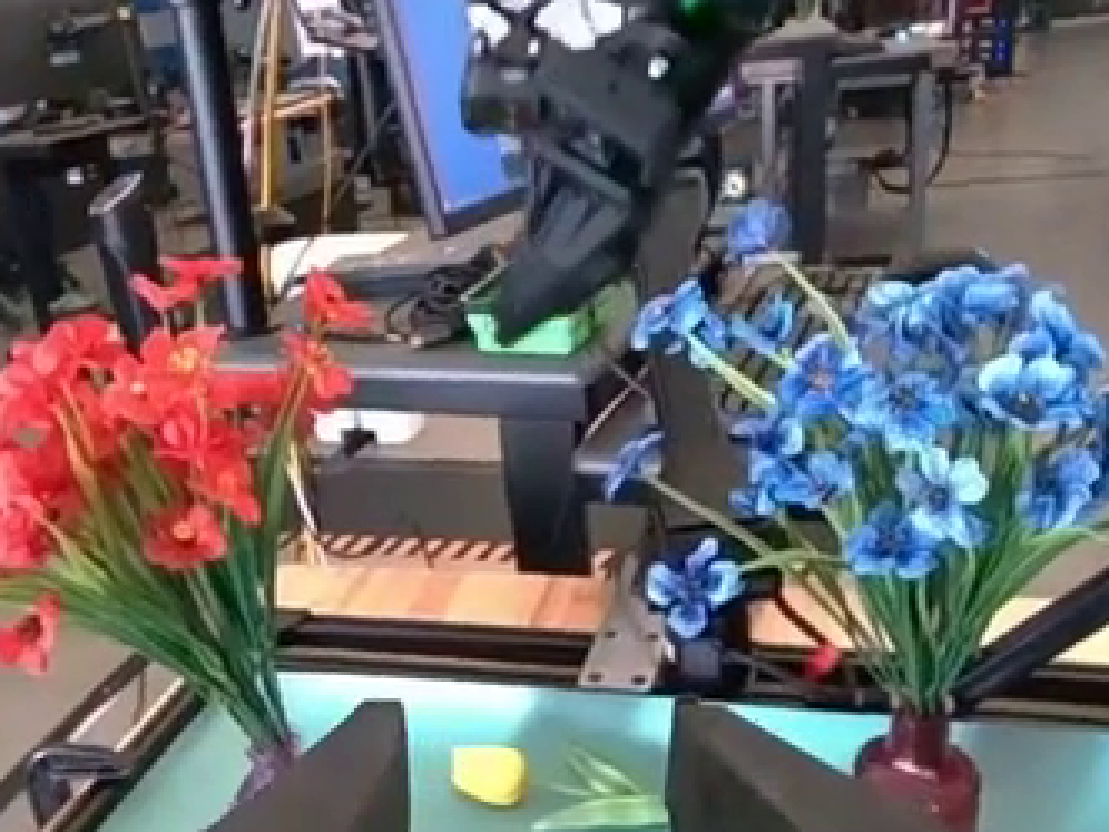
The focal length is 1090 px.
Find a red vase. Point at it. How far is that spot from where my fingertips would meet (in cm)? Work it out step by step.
Where the fingertips would meet: at (544, 747), depth ≈ 11.0 cm
Red vase: at (913, 766), depth ≈ 50.9 cm
Ahead = object depth − fingertip depth = 50.9 − 11.0 = 39.9 cm
Right of the fingertips ≈ 21.2 cm
Down from the fingertips ≈ 7.9 cm
Straight-line distance = √(ahead² + right² + down²) = √(39.9² + 21.2² + 7.9²) = 45.9 cm
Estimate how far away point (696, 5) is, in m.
0.471
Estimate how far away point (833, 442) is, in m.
0.441
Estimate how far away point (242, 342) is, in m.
1.134
